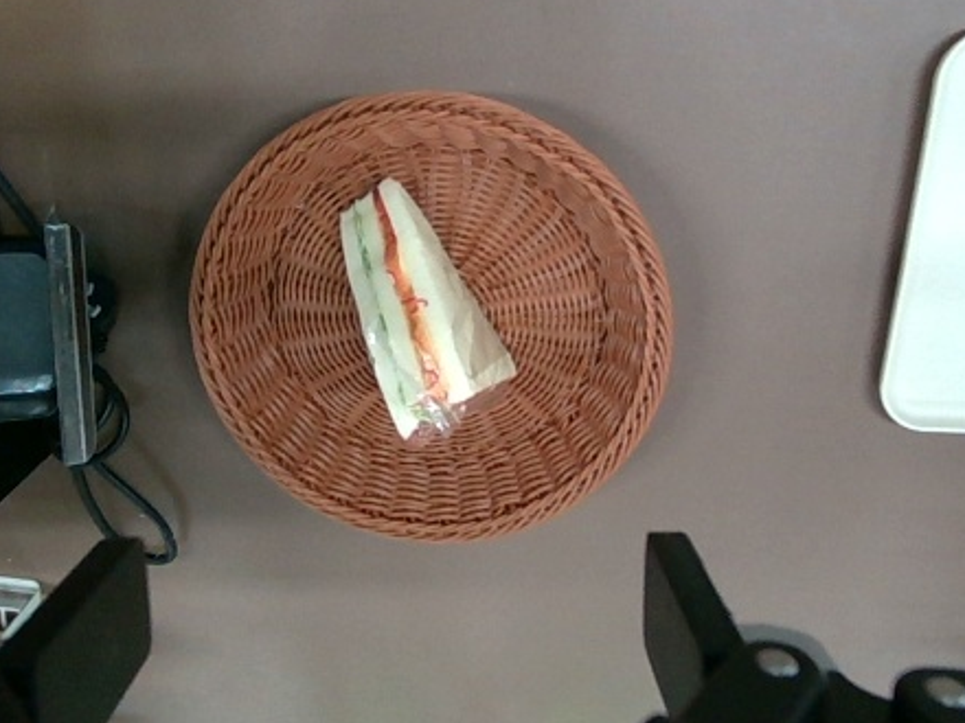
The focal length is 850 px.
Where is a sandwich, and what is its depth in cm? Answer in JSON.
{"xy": [430, 340], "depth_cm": 46.0}
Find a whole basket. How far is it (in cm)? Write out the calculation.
Pixel: (542, 231)
Endpoints: (191, 316), (670, 316)
Apparent span = 670 - 191 = 479 px
True span: about 28.9 cm
Depth = focal length * true span / apparent span = 850 * 28.9 / 479 = 51.3 cm
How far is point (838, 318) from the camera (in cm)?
56.3
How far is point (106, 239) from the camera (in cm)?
56.3
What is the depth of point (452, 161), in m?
0.524
